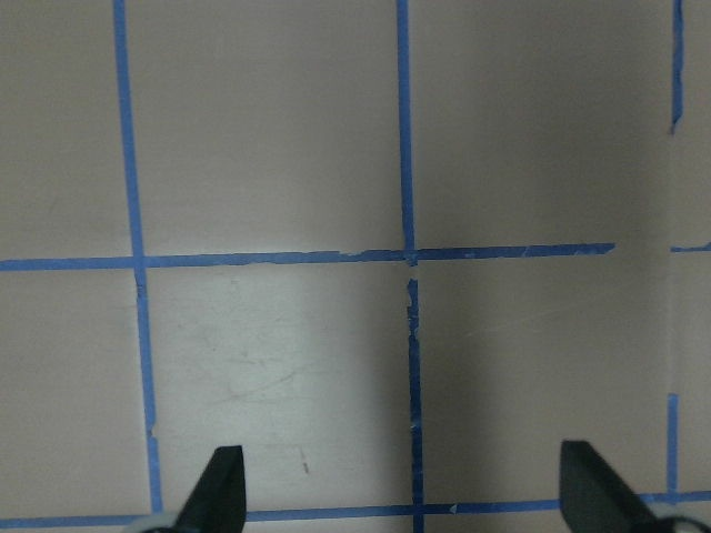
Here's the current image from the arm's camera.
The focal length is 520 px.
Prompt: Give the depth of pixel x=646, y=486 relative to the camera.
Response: Estimated at 49.4 cm.

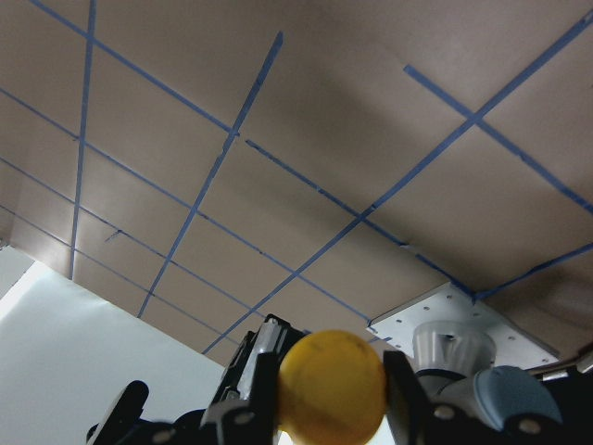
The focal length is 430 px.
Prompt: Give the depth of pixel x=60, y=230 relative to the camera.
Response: Estimated at 112.0 cm.

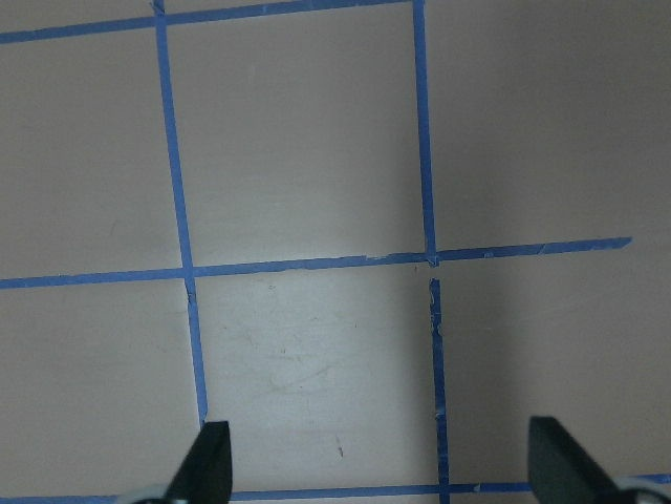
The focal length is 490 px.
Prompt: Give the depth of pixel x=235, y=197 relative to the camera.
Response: Estimated at 47.5 cm.

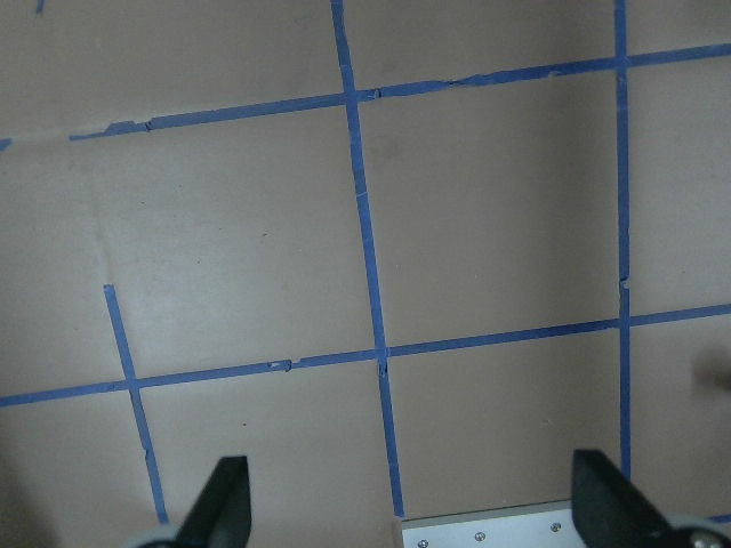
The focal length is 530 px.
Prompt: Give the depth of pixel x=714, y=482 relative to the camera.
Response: Estimated at 56.7 cm.

